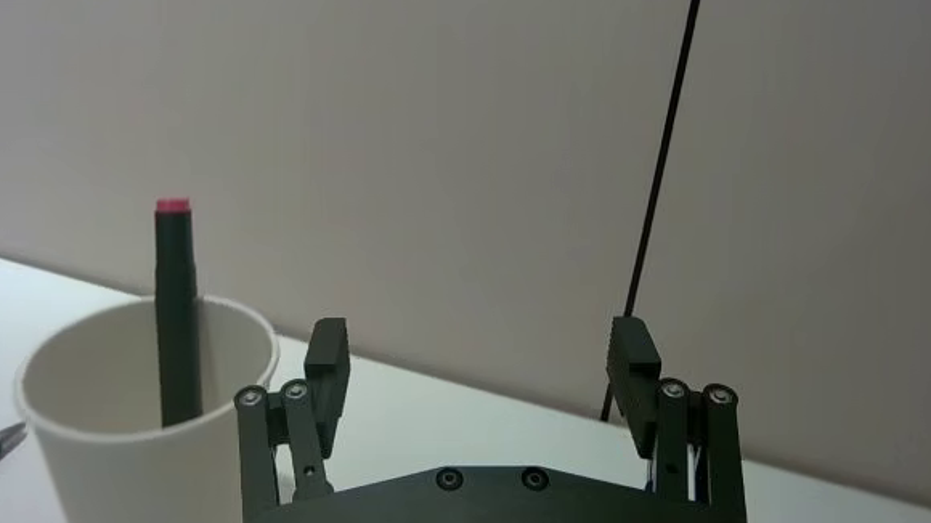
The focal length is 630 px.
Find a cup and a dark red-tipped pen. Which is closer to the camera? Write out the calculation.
Cup: pixel (150, 493), depth: about 20.7 cm
Dark red-tipped pen: pixel (174, 235), depth: about 25.6 cm
Depths: 20.7 < 25.6
Answer: cup
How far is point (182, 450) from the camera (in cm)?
20.3
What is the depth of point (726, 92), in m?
0.310
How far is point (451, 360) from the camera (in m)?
0.416
